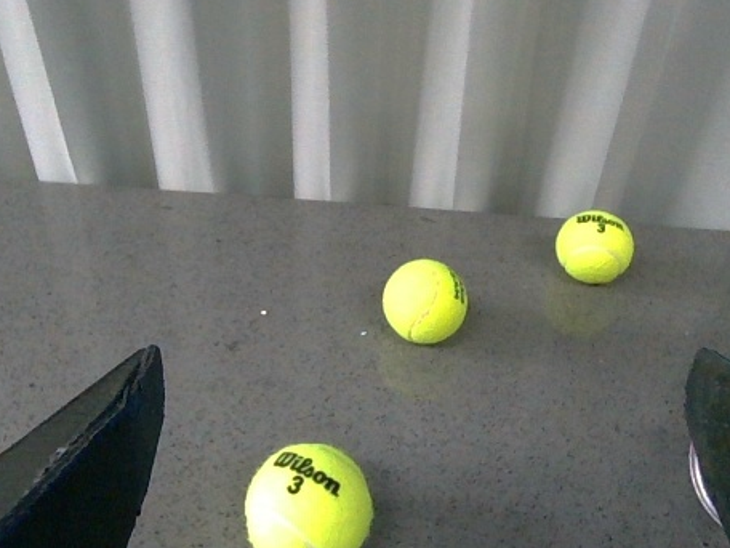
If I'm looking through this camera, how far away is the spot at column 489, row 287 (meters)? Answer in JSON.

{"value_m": 0.594}

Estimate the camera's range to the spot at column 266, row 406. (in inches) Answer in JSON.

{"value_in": 17.9}

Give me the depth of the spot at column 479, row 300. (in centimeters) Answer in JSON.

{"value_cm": 57.6}

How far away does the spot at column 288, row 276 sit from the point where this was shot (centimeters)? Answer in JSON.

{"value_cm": 58.7}

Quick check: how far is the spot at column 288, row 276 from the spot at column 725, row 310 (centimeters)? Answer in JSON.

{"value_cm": 40.3}

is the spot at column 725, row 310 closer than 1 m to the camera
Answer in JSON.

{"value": true}

